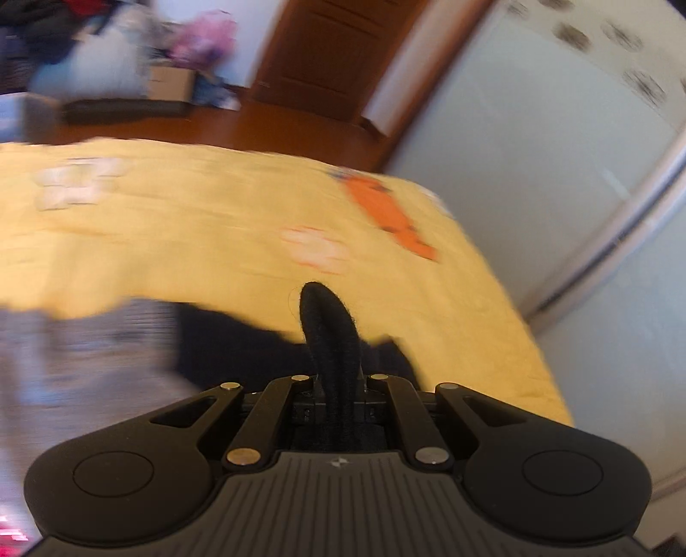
Input: How far apart are pixel (371, 121) and the door seen at (330, 52) in real space, point to point? In mm, please. Roughly is fine. Leave out the unit.
Output: 636
Input: Checking: how far is pixel (148, 63) from pixel (383, 208)? In mm, please. Roughly is fine. Leave out the unit.
Output: 1428
Input: Give me the depth of the yellow bedspread seen at (215, 240). In mm, please. Roughly is fine. Leave out the unit.
Output: 289
Input: the depth at the door seen at (330, 52)? In mm, please. Roughly is fine. Leave out the unit.
Output: 1674
Input: How far off is pixel (148, 63) from whoever took this picture? In mm, please. Roughly is fine. Leave out the unit.
Output: 1022
Input: For this image, determine the depth of pixel (407, 102). In mm, please. Roughly is fine. Leave out the unit.
Output: 1045
